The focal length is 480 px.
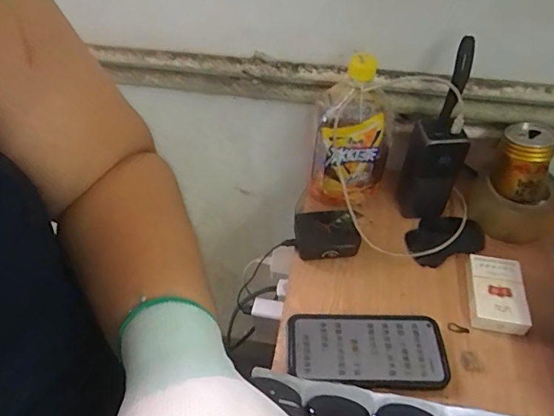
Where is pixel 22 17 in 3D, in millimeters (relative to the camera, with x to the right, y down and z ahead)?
(-131, -98, 250)

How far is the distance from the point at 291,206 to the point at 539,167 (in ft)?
1.189

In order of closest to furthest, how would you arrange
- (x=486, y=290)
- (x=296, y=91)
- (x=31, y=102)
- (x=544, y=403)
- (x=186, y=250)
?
(x=31, y=102)
(x=186, y=250)
(x=544, y=403)
(x=486, y=290)
(x=296, y=91)

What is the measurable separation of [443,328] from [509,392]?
8.8 centimetres

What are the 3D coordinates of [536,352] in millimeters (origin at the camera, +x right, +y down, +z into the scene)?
(278, 155, 517)

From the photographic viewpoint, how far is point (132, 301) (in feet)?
0.836

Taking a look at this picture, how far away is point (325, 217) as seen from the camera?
23.92 inches

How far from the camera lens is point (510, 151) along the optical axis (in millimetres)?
583

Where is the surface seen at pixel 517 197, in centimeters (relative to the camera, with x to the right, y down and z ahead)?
(29.9, -1.3, 60.8)

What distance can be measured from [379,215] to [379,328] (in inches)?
7.17

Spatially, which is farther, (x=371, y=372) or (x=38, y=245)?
(x=371, y=372)

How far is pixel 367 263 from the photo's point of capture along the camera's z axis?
1.932 feet

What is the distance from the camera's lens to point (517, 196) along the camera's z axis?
608 mm

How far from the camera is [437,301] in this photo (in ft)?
1.813

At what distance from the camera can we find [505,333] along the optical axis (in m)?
0.533

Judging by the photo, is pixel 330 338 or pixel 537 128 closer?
pixel 330 338

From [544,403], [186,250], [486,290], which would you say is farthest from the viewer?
[486,290]

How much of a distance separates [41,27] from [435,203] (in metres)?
0.567

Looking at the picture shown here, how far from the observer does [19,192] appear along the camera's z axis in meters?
0.264

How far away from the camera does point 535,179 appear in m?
0.584

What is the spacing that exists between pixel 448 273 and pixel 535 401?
0.163 m

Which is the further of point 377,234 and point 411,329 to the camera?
point 377,234

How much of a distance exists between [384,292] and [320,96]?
0.259 metres
